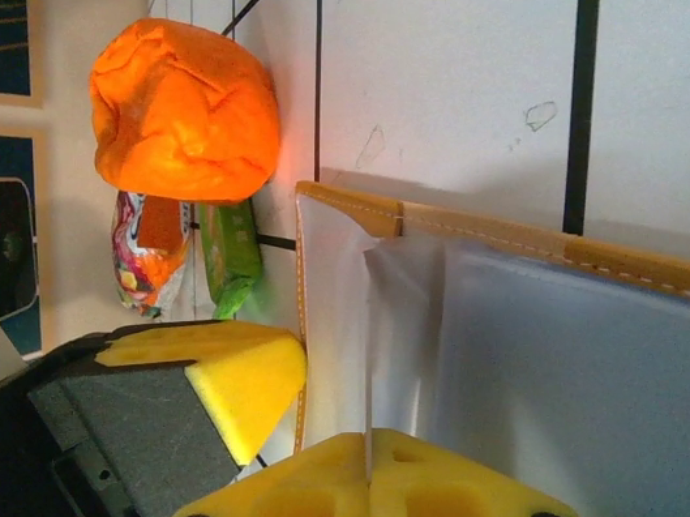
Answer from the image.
### What's the range from the camera to point (54, 172)? In cm, please. A rough figure will do.
57

### Range to point (425, 461)? In cm, please. A rough figure will do.
8

### Can you tell me whether point (264, 372) or point (641, 483) is closer to the camera?
point (641, 483)

### What depth would a depth sensor at the camera report for point (101, 298)? In cm, please. A rough figure will do.
60

### Point (54, 172) from point (641, 483), distance? In cm, please. A rough figure will do.
62

